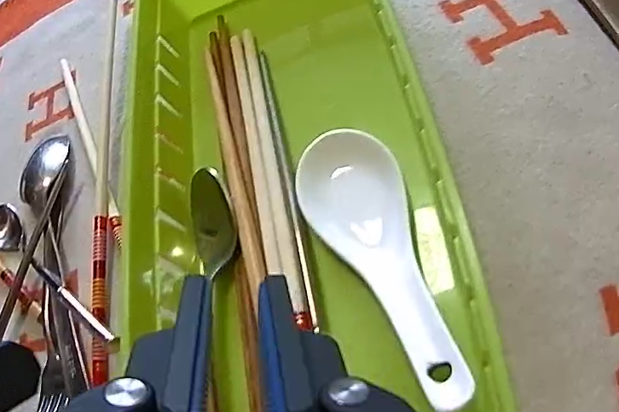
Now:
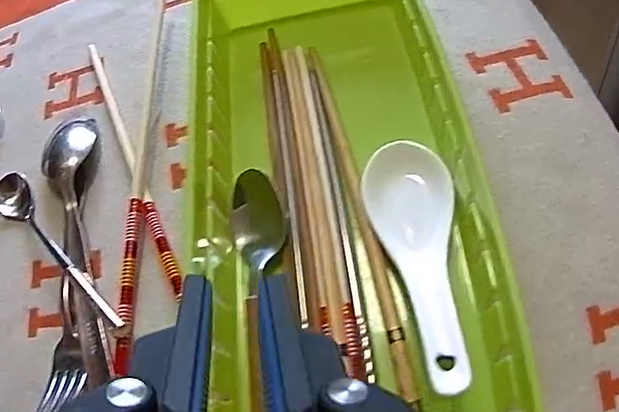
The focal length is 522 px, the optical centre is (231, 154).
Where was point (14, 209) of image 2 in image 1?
[5, 241]
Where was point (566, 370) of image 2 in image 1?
[577, 369]
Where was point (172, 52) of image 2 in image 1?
hidden
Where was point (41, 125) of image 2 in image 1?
[23, 148]
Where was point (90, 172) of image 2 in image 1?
[66, 191]
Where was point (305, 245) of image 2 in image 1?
[255, 250]
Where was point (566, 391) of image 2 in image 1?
[578, 395]
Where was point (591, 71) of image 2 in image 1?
[613, 0]
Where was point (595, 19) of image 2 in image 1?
out of view
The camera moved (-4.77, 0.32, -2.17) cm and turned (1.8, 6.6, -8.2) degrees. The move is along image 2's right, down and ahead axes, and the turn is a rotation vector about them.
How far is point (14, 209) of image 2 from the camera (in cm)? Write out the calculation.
Same point in image 1: (5, 241)
Lens distortion: too large to triangulate
Estimated depth: about 29.3 cm
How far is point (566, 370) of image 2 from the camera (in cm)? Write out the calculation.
Same point in image 1: (577, 369)
Lens distortion: too large to triangulate
Estimated depth: about 16.3 cm
